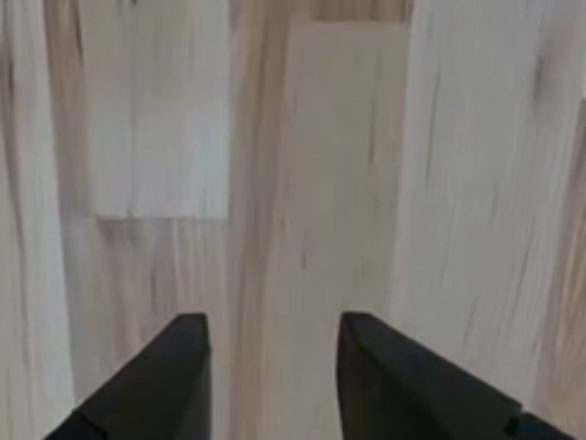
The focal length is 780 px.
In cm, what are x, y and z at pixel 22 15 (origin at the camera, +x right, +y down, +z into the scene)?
(-6.4, -4.9, 18.0)

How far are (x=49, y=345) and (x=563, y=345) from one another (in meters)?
0.144

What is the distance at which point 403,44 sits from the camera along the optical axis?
192mm

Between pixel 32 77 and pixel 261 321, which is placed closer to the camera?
pixel 32 77

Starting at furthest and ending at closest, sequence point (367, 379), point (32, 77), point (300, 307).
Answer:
point (300, 307) → point (32, 77) → point (367, 379)

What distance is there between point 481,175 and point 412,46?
0.039 meters

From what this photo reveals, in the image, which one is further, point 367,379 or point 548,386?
point 548,386

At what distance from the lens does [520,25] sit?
0.635ft

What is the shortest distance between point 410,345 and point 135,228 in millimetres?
121

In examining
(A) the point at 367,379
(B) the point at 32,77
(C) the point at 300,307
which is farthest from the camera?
(C) the point at 300,307

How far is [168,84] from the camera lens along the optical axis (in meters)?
0.189

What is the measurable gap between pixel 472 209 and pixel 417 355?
0.405 ft

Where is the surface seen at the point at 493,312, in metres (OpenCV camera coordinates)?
(0.054, 0.025, 0.222)

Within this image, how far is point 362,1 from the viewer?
7.38 inches

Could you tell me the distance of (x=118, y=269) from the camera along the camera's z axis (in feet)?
0.674

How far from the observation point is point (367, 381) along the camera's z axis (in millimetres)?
93

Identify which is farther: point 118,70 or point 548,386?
point 548,386

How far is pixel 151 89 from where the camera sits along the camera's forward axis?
0.189m

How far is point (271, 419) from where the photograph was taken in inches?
8.95

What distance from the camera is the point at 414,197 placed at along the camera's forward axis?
8.14 inches

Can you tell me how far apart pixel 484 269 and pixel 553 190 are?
0.089 feet

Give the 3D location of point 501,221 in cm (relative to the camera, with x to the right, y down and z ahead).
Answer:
(5.4, 0.0, 21.2)

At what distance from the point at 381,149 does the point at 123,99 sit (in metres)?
0.066
